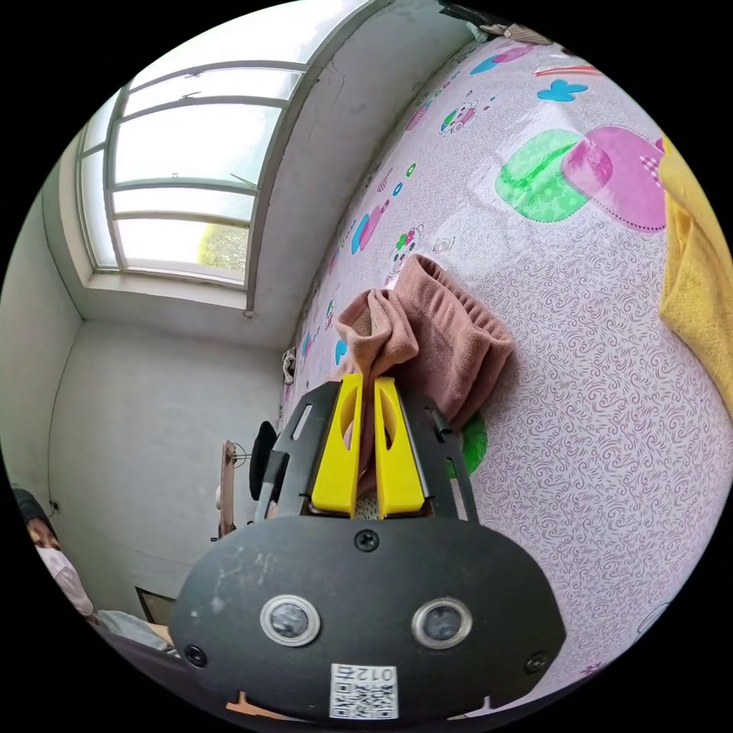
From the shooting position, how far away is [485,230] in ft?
0.59

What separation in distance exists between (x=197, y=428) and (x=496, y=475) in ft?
5.74

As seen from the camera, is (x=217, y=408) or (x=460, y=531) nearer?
(x=460, y=531)

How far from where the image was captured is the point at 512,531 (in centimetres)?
11.0

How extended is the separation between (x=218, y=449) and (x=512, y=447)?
1.71 metres

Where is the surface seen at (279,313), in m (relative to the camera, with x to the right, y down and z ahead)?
(-0.697, -0.494, 1.622)

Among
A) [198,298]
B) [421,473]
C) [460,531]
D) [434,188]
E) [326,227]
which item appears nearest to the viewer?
[460,531]

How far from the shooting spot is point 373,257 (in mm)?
462

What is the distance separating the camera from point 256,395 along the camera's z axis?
157.1 centimetres

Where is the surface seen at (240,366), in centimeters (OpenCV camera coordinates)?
(-102.8, -6.9, 159.5)

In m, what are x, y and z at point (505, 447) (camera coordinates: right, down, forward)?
(0.108, 0.056, 0.140)

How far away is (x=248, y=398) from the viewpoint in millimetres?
1533

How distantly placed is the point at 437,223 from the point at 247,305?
1603 mm

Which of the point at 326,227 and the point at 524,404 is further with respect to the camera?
the point at 326,227

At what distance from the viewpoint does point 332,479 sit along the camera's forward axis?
0.07 metres

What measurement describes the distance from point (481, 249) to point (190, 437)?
180.4 centimetres

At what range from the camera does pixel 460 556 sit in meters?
0.04

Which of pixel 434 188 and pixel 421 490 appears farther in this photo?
pixel 434 188

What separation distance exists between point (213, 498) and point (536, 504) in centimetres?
172.8

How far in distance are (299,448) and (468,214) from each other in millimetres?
300

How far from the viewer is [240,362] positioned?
160.5 cm

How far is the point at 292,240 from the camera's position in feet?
3.49

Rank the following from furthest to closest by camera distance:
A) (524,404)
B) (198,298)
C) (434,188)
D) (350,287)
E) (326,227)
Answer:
(198,298) > (326,227) > (350,287) > (434,188) > (524,404)
